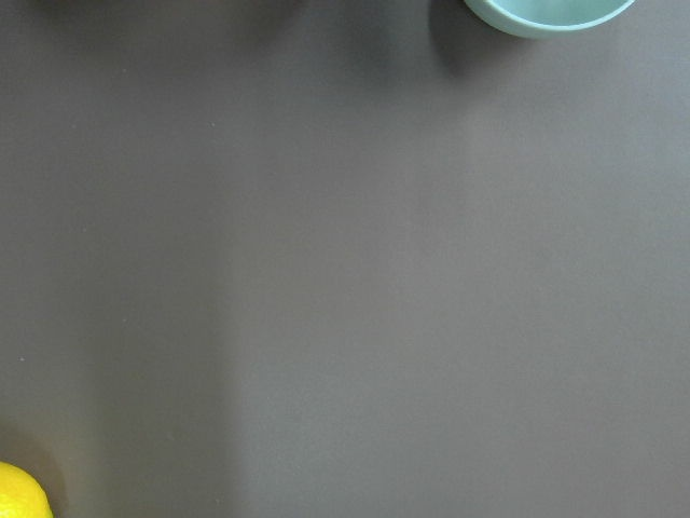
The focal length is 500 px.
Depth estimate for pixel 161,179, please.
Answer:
roughly 33.4 centimetres
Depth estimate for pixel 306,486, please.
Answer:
roughly 34.9 centimetres
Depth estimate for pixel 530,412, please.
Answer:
roughly 35.9 centimetres
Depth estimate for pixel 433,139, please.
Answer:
roughly 34.6 centimetres
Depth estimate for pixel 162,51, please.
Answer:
roughly 33.0 centimetres
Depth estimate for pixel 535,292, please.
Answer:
roughly 35.6 centimetres
